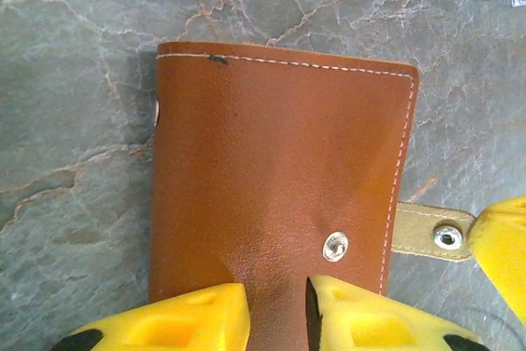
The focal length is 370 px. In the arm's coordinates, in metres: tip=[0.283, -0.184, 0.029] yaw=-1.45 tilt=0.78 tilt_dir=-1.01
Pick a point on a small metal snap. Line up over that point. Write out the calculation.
Small metal snap: pixel (335, 248)
Going straight down, the gripper lands at: (265, 293)
Gap right in the picture ≈ 0.023 m
Gap up in the picture ≈ 0.008 m
Picture right, in the arm's axes = (cos(yaw), sin(yaw)) = (cos(-1.45), sin(-1.45)) = (0.121, -0.993)
Picture up, in the arm's axes = (-sin(yaw), cos(yaw)) = (0.993, 0.121)
Move = gap right × picture right + gap up × picture up = 0.023 × (0.121, -0.993) + 0.008 × (0.993, 0.121) = (0.011, -0.022) m
Goal = tip + move = (0.283, -0.184) + (0.011, -0.022) = (0.294, -0.206) m
Distance to move = √(0.011² + (-0.022)²) = 0.025 m
Already lined up (within 0.02 m)? 0.025 ≥ 0.02, so no
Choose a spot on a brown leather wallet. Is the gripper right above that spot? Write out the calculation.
Brown leather wallet: pixel (281, 142)
Going straight down, the gripper lands at: (265, 293)
Gap right in the picture ≈ 0.004 m
Gap up in the picture ≈ 0.040 m
Picture right, in the arm's axes = (cos(yaw), sin(yaw)) = (cos(-1.45), sin(-1.45)) = (0.121, -0.993)
Picture up, in the arm's axes = (-sin(yaw), cos(yaw)) = (0.993, 0.121)
Move = gap right × picture right + gap up × picture up = 0.004 × (0.121, -0.993) + 0.040 × (0.993, 0.121) = (0.040, 0.001) m
Goal = tip + move = (0.283, -0.184) + (0.040, 0.001) = (0.323, -0.183) m
Distance to move = √(0.040² + 0.001²) = 0.040 m
Lined up (within 0.02 m)? 0.040 ≥ 0.02, so no
